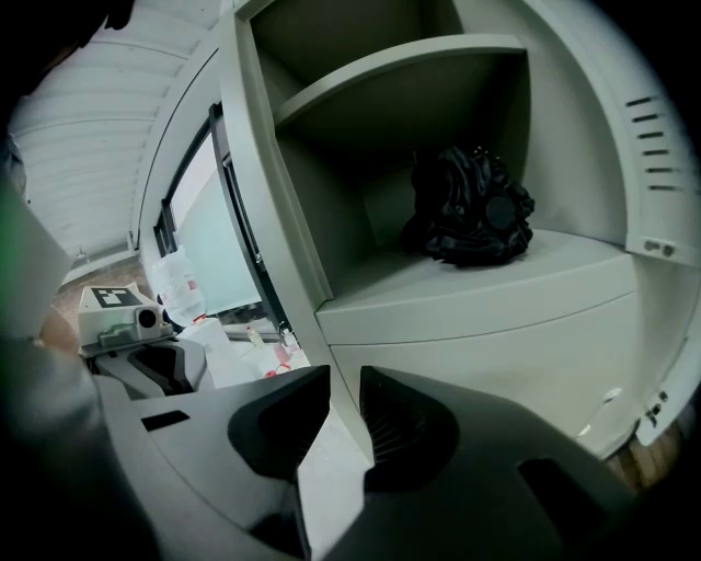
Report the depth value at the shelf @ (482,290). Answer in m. 0.074 m
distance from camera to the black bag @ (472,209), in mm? 82 mm
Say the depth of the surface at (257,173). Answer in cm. 9.5 cm
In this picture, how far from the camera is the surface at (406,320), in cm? 9.5 cm
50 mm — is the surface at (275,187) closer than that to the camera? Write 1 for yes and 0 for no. 0
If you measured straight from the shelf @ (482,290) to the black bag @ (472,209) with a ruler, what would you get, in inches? 1.9 in
